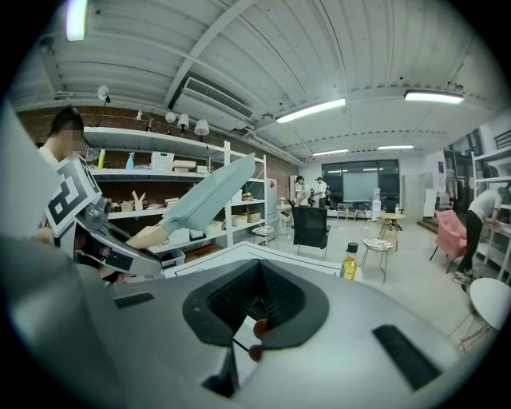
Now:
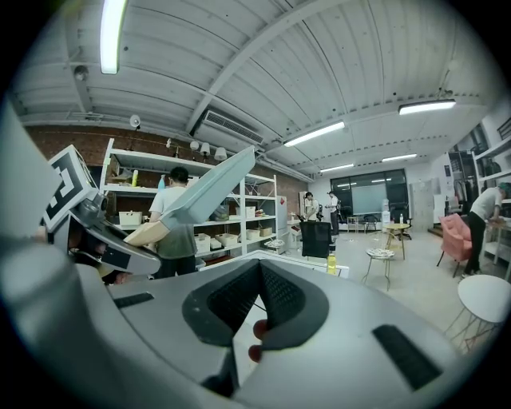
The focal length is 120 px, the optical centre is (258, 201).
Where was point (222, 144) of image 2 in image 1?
[204, 117]
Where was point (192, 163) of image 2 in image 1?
[166, 137]
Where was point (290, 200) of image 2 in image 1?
[280, 184]
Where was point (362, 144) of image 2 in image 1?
[359, 129]
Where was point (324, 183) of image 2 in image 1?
[315, 168]
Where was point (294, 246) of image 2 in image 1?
[283, 232]
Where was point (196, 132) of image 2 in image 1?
[175, 104]
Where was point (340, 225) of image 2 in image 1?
[329, 211]
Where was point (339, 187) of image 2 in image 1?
[330, 173]
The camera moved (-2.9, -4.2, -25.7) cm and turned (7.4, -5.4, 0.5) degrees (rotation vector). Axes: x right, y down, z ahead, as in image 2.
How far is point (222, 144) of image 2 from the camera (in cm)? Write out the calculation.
In image 1: (204, 117)
Lens distortion: too large to triangulate
Estimated depth: about 242.1 cm
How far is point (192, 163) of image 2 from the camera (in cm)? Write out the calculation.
In image 1: (166, 137)
Lens distortion: too large to triangulate
Estimated depth: about 155.7 cm
